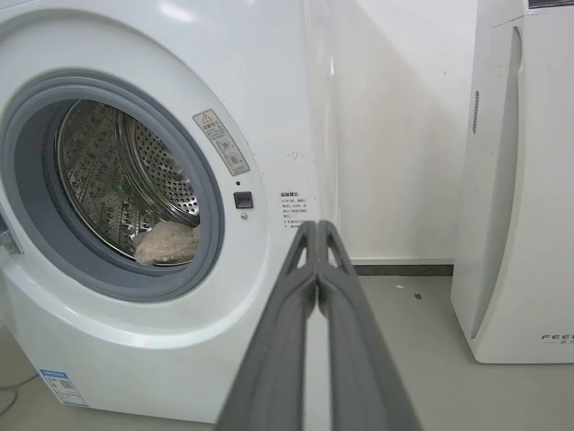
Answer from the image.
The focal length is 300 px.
Nearer to camera: the point at x=113, y=49, or the point at x=228, y=320?
The point at x=113, y=49, I think.
Nearer to camera: the point at x=248, y=111, or the point at x=518, y=344?
The point at x=248, y=111, I think.
Nearer to camera: the point at x=272, y=36, or the point at x=172, y=240?
The point at x=272, y=36, I think.
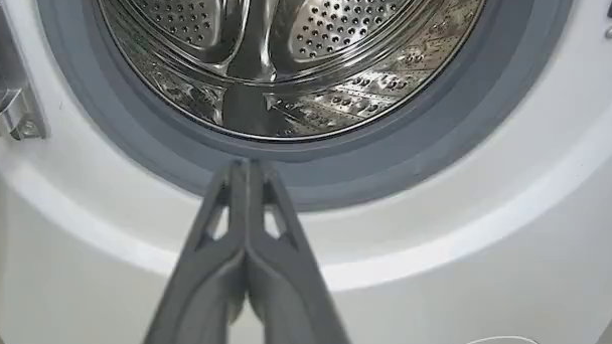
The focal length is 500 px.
Nearer to camera: the point at x=100, y=90, or the point at x=158, y=183?
The point at x=100, y=90, I think.
Nearer to camera: the point at x=227, y=103, or the point at x=343, y=184?
The point at x=343, y=184, I think.
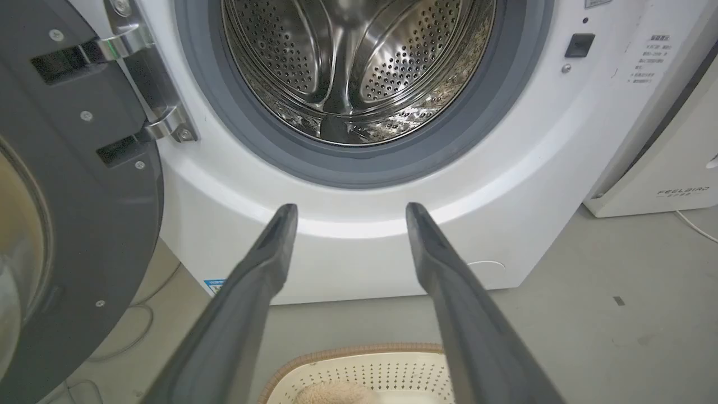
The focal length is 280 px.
Nearer to camera: the point at x=471, y=93, or the point at x=193, y=84?
The point at x=193, y=84, I think.
Nearer to camera: the point at x=551, y=104, or the point at x=482, y=255?
The point at x=551, y=104, I think.
